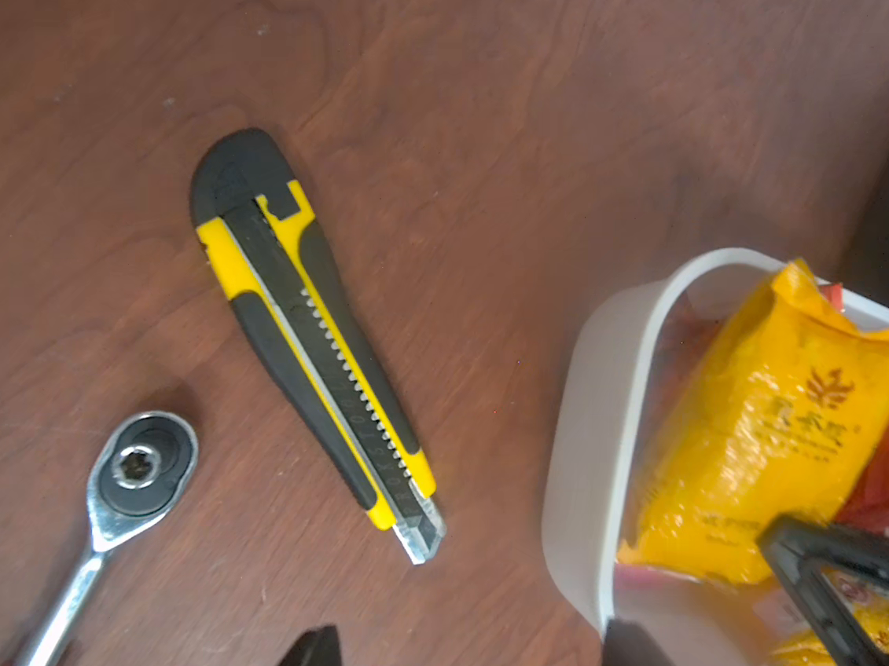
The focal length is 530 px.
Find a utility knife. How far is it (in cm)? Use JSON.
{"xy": [316, 349], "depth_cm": 19.2}
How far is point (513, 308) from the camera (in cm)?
24.1
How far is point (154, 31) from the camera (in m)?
0.186
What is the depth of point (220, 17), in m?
0.193
